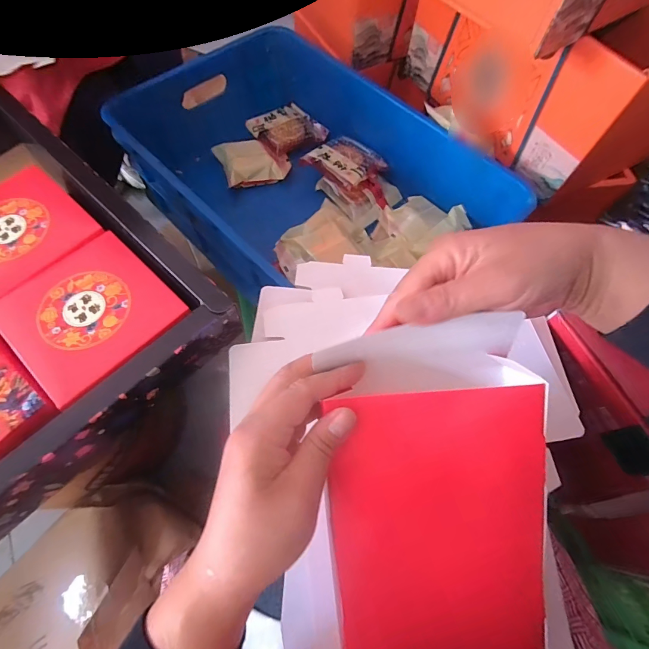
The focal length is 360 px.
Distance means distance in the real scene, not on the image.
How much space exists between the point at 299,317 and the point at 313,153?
37.6 centimetres

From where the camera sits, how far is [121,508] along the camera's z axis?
53.7cm

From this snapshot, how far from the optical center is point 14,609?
0.473 m

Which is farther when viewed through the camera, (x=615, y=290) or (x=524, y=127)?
(x=524, y=127)

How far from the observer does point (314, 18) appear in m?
0.689

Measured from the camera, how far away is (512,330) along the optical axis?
22.0 cm

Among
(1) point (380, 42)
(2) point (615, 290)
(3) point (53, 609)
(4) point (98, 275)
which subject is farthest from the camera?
(1) point (380, 42)

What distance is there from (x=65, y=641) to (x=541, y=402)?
62.3 centimetres

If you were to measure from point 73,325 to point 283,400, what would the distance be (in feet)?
0.771

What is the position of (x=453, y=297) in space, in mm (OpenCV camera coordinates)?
(69, -15, 196)

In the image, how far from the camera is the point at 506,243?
0.654 feet

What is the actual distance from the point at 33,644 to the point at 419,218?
769 millimetres

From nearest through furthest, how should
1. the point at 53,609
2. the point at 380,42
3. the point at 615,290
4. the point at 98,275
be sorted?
the point at 615,290 < the point at 98,275 < the point at 53,609 < the point at 380,42

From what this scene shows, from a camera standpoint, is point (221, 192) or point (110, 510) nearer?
point (110, 510)

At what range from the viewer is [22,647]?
45.3cm

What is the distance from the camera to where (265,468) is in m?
0.182

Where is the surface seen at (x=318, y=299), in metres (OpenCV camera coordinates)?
(-0.007, -0.026, 0.379)

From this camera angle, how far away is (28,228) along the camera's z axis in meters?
0.362

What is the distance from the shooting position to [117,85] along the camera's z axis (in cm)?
56.1

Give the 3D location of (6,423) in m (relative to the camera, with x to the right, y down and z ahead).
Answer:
(-0.246, 0.077, 0.282)

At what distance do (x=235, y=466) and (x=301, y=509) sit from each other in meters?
0.039

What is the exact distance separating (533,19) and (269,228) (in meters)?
0.457

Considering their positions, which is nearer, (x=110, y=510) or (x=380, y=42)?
(x=110, y=510)
